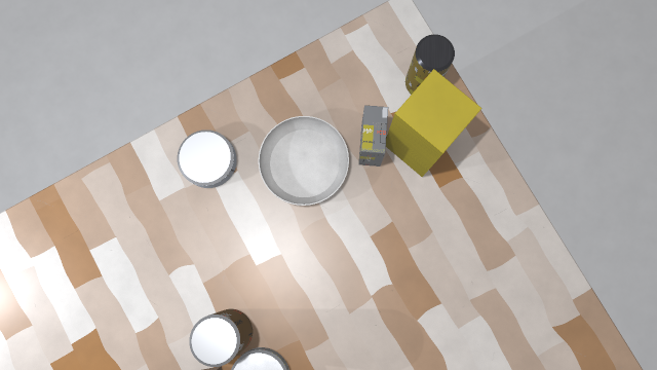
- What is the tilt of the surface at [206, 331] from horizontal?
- 0 deg.
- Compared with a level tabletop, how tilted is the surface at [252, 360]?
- 2 deg.
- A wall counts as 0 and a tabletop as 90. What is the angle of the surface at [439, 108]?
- 90 deg.
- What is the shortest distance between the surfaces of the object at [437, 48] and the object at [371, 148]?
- 6.4 cm.
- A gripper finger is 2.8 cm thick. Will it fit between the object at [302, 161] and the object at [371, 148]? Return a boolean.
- False
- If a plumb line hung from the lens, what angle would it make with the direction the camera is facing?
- 8 deg.
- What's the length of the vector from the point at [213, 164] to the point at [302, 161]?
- 13.5 cm.
